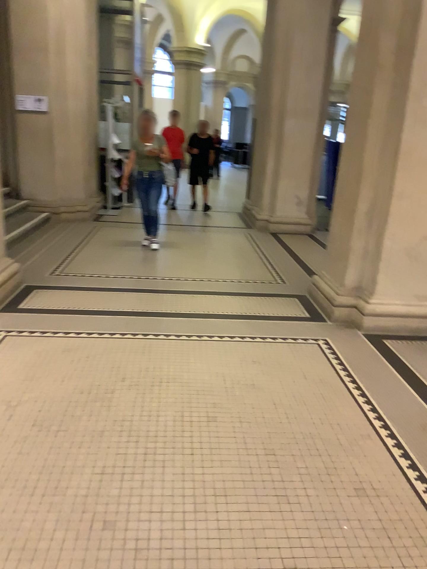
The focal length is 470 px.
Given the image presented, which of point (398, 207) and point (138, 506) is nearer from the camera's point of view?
point (138, 506)

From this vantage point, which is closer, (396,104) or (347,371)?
(347,371)

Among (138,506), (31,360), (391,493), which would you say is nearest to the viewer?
(138,506)

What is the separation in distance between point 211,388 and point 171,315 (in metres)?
1.19

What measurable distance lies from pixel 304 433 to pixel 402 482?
50 centimetres

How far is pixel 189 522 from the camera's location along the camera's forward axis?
1816 mm

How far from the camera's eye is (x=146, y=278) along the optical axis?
4656mm

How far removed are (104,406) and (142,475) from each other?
59 cm

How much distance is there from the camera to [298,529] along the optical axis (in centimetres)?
181

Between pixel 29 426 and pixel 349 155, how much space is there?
3.03 metres

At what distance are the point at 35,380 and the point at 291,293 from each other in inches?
102

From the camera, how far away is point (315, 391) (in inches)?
112

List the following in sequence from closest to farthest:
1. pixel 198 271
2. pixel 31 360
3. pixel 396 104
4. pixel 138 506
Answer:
pixel 138 506 → pixel 31 360 → pixel 396 104 → pixel 198 271

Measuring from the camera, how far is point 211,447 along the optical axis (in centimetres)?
227

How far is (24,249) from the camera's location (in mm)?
4992

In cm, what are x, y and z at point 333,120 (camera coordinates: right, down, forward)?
(100, -131, 391)

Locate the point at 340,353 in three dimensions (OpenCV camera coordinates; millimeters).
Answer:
(912, 537, 3379)

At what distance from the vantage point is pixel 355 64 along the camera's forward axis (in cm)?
356

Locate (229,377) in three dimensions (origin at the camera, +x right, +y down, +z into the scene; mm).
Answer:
(102, 621, 2947)

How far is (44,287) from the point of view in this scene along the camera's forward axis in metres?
4.30

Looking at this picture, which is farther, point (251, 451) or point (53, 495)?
point (251, 451)

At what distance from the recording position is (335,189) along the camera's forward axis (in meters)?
4.00

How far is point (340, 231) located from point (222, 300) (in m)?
1.19
